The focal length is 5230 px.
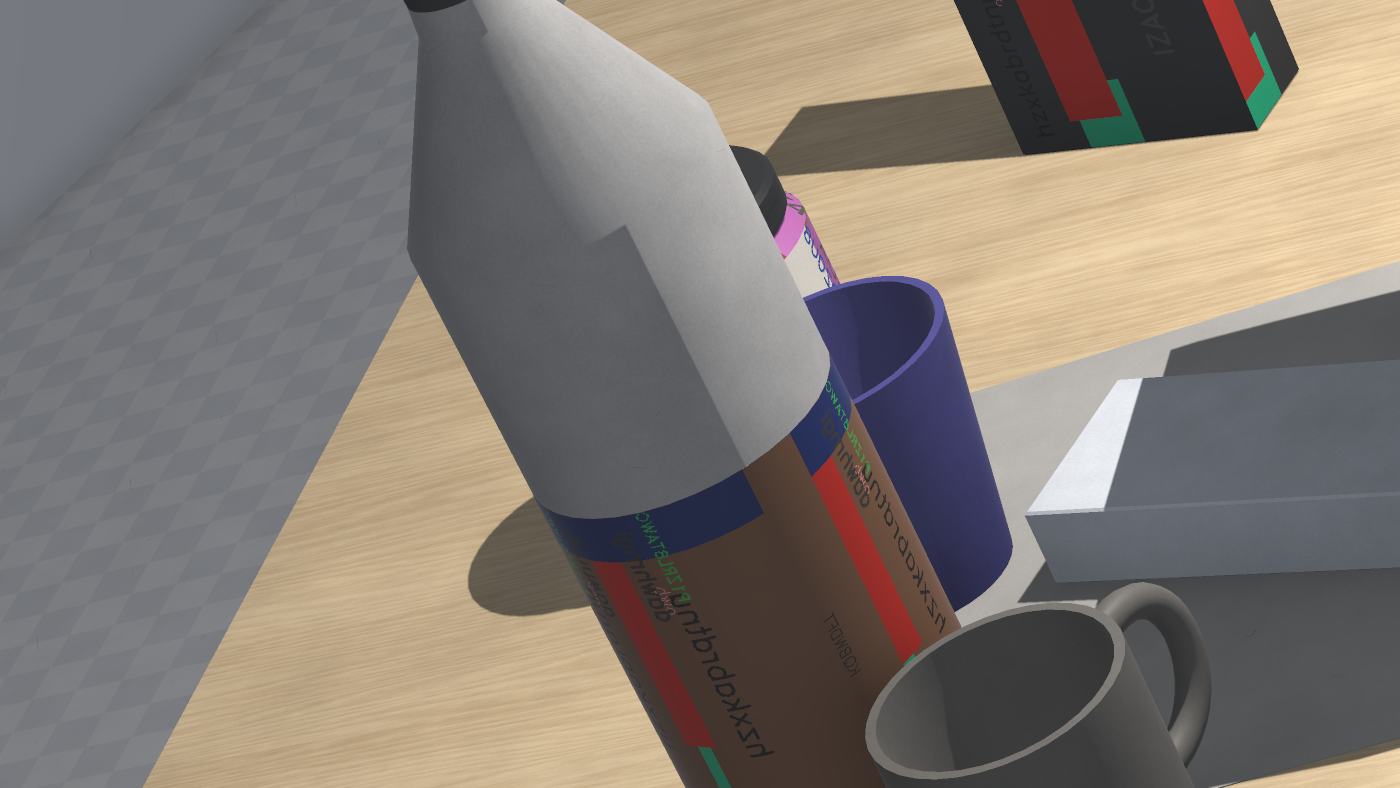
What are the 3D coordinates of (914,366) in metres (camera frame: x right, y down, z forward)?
(0.063, -0.008, 1.528)

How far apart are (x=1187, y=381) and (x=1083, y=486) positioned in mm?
53

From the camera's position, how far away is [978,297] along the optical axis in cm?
173.2

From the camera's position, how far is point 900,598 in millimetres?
1401

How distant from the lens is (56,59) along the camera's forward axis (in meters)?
4.30

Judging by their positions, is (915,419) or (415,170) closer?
(415,170)

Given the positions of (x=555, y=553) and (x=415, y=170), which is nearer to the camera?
(x=415, y=170)

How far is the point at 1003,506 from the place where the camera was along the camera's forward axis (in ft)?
5.28

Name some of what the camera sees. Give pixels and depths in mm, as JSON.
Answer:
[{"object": "mug", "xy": [1041, 688], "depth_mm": 1405}]

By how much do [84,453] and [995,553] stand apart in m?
2.35

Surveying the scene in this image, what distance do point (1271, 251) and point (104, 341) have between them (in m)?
2.43

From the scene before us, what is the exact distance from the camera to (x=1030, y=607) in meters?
1.39

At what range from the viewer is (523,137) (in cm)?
132.7

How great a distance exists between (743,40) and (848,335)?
411 millimetres

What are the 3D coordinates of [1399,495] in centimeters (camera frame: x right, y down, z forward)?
(19.7, 2.9, 146.9)

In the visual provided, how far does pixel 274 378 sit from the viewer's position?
3835 millimetres

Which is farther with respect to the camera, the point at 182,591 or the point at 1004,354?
the point at 182,591

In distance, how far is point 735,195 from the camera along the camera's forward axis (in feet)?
4.45
